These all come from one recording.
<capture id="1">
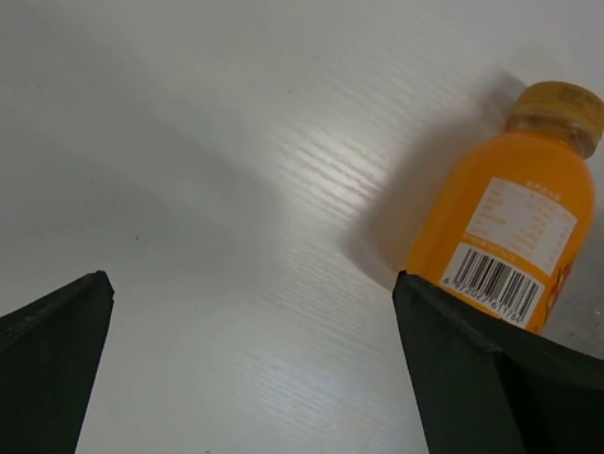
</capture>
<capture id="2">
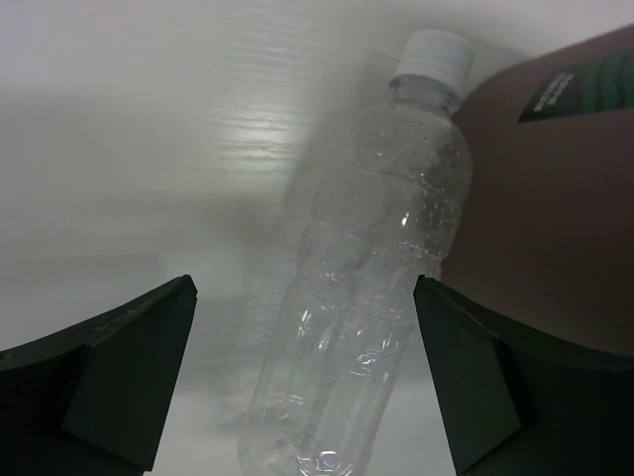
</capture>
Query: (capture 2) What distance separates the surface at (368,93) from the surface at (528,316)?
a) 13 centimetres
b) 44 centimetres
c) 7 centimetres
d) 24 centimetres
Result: a)
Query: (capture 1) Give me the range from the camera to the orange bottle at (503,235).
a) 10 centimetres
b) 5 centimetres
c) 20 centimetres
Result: c)
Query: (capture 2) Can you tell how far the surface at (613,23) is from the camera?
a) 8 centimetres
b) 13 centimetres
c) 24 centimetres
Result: c)
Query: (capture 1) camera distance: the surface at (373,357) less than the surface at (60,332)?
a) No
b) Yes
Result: a)
